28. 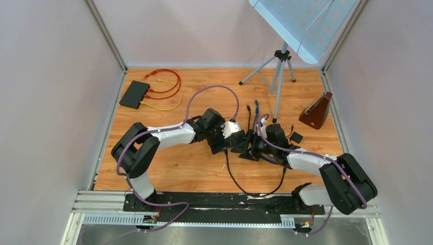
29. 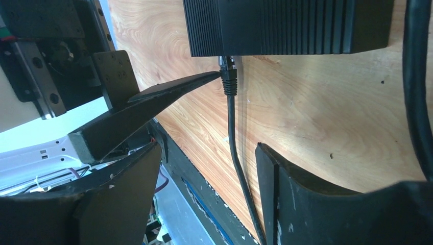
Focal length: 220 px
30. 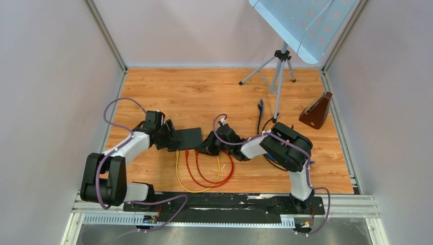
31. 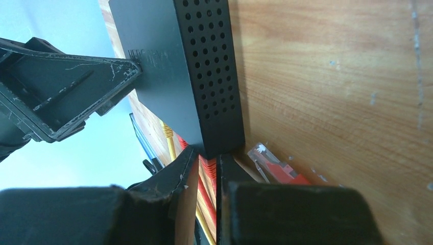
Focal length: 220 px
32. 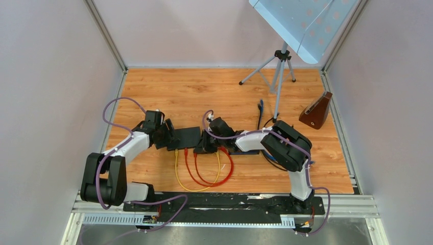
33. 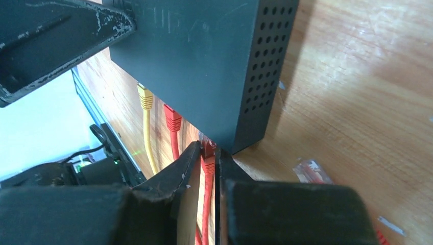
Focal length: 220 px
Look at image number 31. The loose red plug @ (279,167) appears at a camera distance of 3.9 inches.
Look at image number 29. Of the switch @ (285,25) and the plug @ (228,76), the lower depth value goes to the switch.
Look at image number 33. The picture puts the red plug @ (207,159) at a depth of 5.9 inches.
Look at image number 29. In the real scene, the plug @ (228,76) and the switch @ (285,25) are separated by 2.9 inches, point to point.
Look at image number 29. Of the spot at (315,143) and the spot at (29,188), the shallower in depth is the spot at (315,143).
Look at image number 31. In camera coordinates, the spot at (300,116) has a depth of 3.3 inches.
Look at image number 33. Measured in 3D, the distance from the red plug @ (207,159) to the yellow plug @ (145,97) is 3.2 inches.
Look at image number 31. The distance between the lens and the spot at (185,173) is 3.5 inches.
